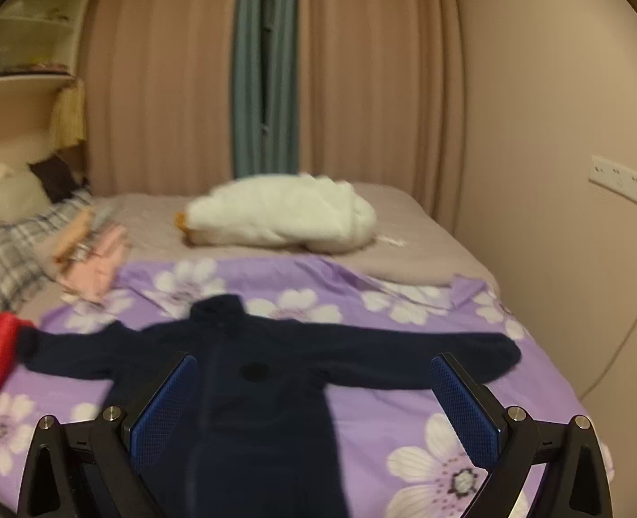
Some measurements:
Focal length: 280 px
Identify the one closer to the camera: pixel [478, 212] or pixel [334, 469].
pixel [334, 469]

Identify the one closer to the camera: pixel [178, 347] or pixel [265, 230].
pixel [178, 347]

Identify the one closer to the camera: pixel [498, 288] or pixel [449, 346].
pixel [449, 346]

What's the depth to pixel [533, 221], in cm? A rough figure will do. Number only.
85

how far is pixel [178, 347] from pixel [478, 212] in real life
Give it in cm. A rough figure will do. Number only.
141

